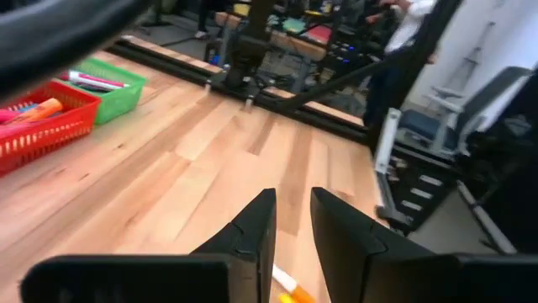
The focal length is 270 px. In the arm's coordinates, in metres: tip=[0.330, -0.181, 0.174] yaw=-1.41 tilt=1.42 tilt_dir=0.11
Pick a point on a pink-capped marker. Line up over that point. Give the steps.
Pink-capped marker: at (82, 77)
Where the gripper would land: below the image
Error right in the image ≈ -0.278 m
Error up in the image ≈ 0.331 m
Image right, in the arm's axes = (cos(yaw), sin(yaw)) = (cos(-1.41), sin(-1.41)) = (0.160, -0.987)
Image up, in the arm's axes = (-sin(yaw), cos(yaw)) = (0.987, 0.160)
Move = error right * image right + error up * image up = -0.278 * (0.160, -0.987) + 0.331 * (0.987, 0.160) = (0.282, 0.327) m
Goal = tip + move = (0.330, -0.181) + (0.282, 0.327) = (0.612, 0.146) m
Length of the move = sqrt(0.282^2 + 0.327^2) = 0.432 m
Lined up to begin with (within 0.02 m)? 0.432 >= 0.02, so no
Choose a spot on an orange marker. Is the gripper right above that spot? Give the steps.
Orange marker: at (51, 106)
Where the gripper would land: below the image
Error right in the image ≈ -0.279 m
Error up in the image ≈ 0.261 m
Image right, in the arm's axes = (cos(yaw), sin(yaw)) = (cos(-1.41), sin(-1.41)) = (0.160, -0.987)
Image up, in the arm's axes = (-sin(yaw), cos(yaw)) = (0.987, 0.160)
Move = error right * image right + error up * image up = -0.279 * (0.160, -0.987) + 0.261 * (0.987, 0.160) = (0.213, 0.317) m
Goal = tip + move = (0.330, -0.181) + (0.213, 0.317) = (0.543, 0.136) m
Length of the move = sqrt(0.213^2 + 0.317^2) = 0.382 m
Lined up (within 0.02 m)? 0.382 >= 0.02, so no
